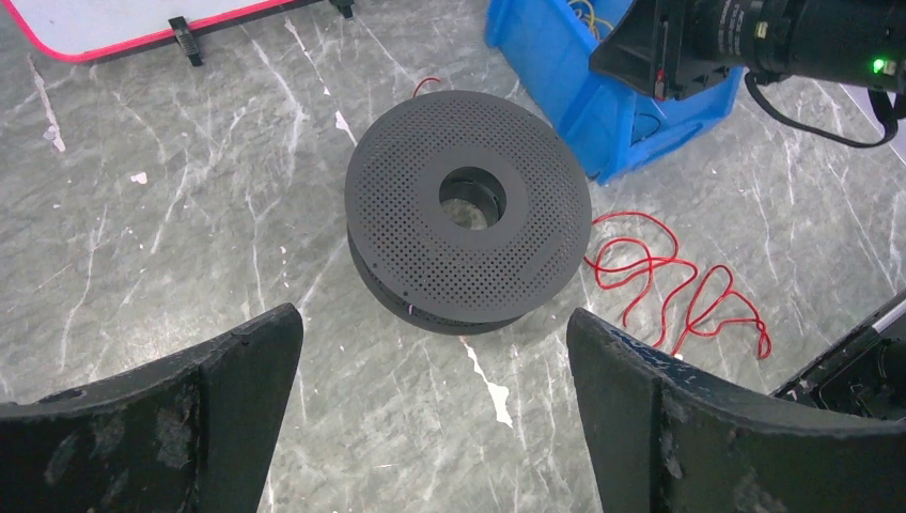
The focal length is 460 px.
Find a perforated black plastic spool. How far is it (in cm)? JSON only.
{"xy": [473, 277], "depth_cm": 34.5}
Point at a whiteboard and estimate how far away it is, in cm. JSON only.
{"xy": [80, 31], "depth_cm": 38.0}
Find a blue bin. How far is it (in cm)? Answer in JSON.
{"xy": [621, 128], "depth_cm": 38.8}
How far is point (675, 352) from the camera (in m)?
0.43
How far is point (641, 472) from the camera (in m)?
0.09
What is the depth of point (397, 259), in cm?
33.8
